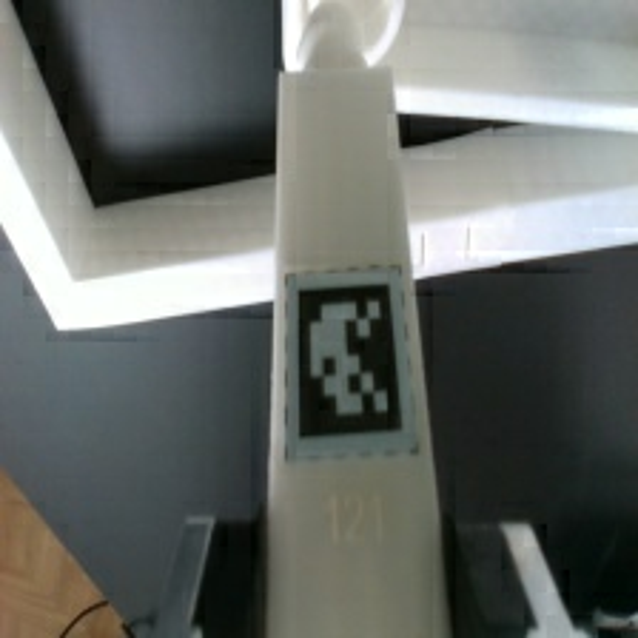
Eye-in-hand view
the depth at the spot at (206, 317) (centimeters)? Approx. 27.4 cm
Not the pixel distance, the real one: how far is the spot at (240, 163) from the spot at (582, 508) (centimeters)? Approx. 32.2 cm
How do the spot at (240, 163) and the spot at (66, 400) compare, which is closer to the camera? The spot at (240, 163)
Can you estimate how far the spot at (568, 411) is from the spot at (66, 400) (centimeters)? Approx. 34.7 cm
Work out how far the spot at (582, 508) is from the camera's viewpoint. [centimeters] Approx. 37.1 cm
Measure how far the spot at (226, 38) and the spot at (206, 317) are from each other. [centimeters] Approx. 10.9 cm
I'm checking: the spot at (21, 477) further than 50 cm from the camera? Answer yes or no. No
